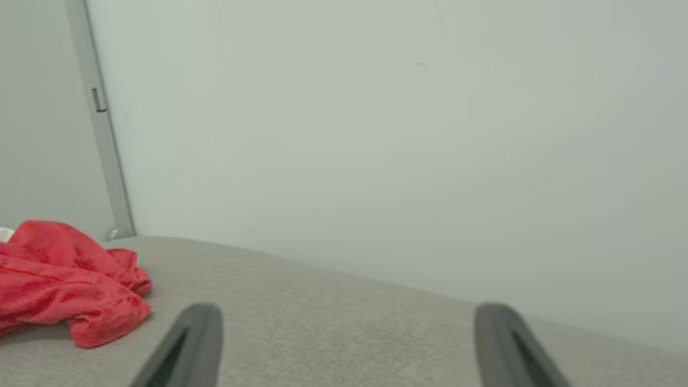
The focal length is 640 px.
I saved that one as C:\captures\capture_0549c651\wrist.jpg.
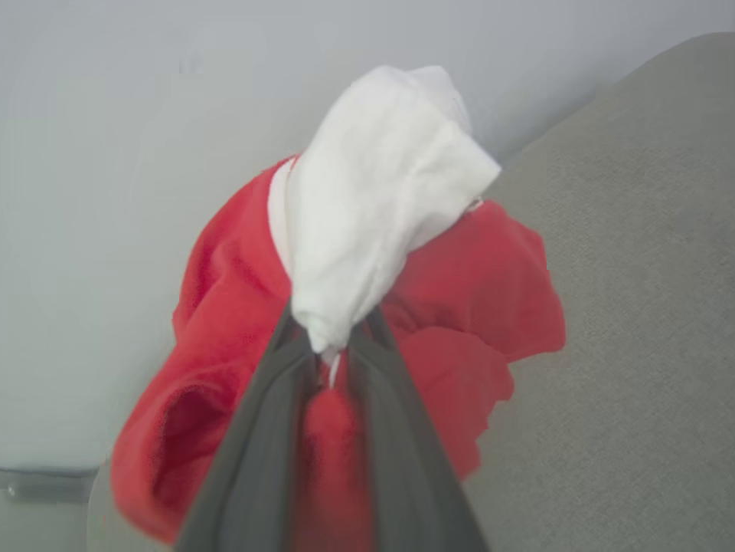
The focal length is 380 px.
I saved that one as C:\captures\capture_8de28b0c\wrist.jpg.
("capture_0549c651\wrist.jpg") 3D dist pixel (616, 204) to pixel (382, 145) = 256 mm.
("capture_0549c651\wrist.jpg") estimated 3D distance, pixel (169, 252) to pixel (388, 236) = 251 mm.
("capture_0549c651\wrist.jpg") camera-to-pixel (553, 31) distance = 578 mm.
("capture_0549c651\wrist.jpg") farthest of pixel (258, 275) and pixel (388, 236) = Pixel (388, 236).
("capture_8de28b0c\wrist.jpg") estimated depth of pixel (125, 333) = 531 mm.
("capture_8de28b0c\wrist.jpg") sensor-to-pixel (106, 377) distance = 567 mm.
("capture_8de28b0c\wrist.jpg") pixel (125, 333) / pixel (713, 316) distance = 696 mm.
